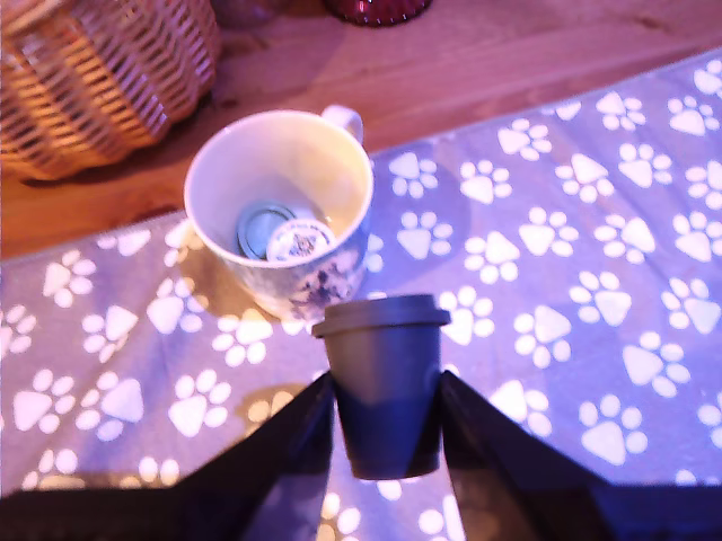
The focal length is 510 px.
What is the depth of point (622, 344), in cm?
26.8
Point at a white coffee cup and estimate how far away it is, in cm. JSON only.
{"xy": [326, 157], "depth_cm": 25.1}
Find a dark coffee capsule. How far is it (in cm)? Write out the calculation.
Location: (381, 372)
Opposite edges: (378, 299), (397, 477)
Apparent size = √((397 - 378)² + (477 - 299)²) = 179 px
Real size ≈ 4.0 cm
Distance = focal length · real size / apparent size = 510 · 4.0 / 179 = 11.4 cm
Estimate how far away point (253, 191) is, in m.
0.265
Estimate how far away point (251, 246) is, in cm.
27.1
